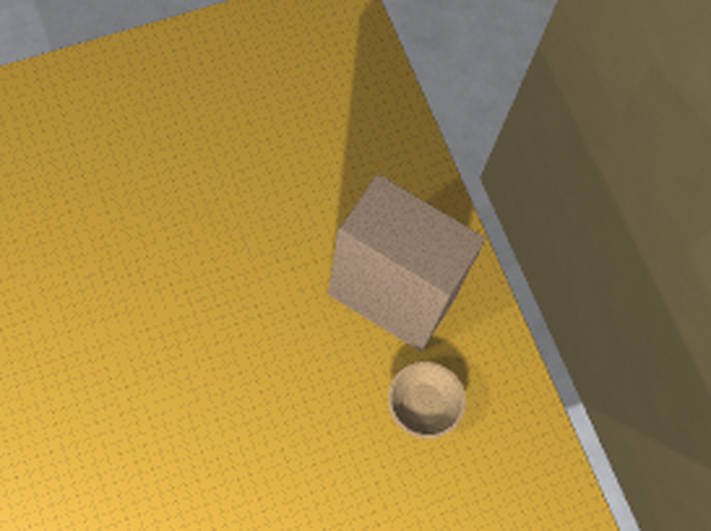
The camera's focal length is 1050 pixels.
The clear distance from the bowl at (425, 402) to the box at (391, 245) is 0.019 m.
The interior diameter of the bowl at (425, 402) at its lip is 0.077 m.
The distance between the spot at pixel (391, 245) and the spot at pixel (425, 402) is 0.228 m.
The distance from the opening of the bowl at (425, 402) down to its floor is 0.022 m.
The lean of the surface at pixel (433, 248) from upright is 90°.
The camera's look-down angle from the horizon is 69°.
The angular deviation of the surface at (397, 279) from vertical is 1°.
